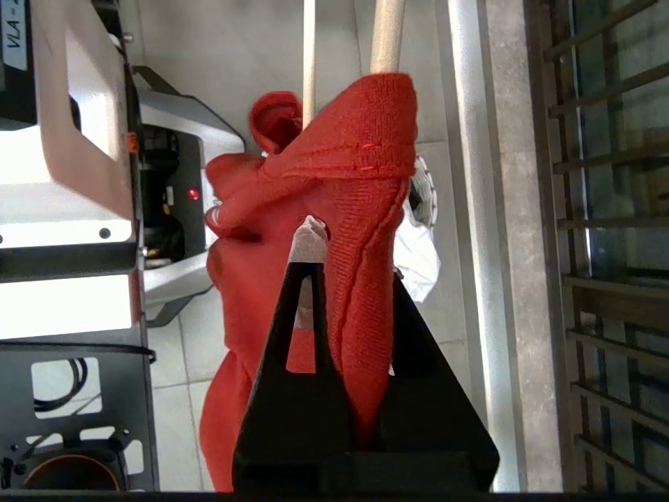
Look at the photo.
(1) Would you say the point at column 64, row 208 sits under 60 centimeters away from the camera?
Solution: Yes.
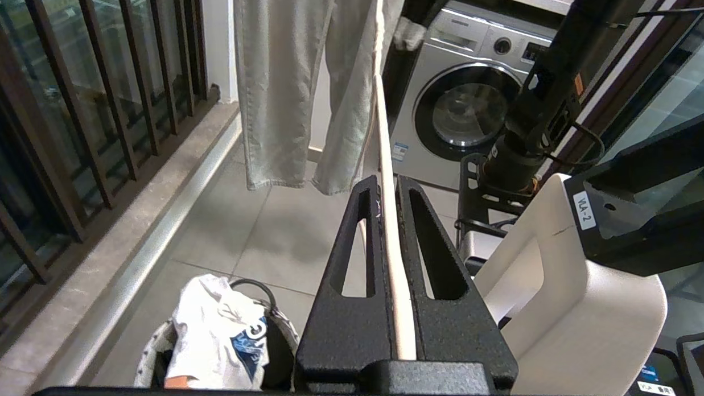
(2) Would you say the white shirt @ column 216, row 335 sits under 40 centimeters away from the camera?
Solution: No.
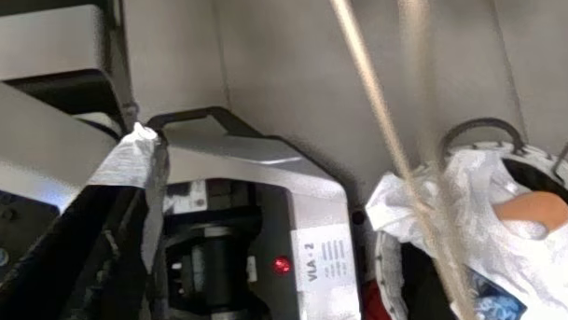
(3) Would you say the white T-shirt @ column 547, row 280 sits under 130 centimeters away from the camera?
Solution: Yes.
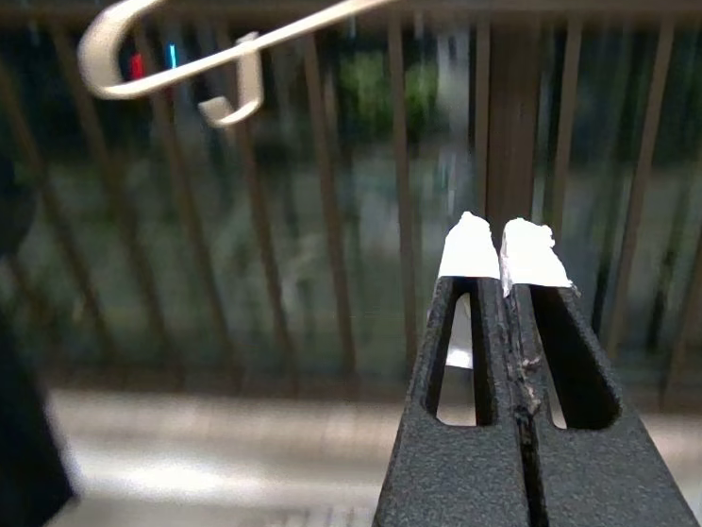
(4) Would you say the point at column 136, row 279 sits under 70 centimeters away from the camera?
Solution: No.
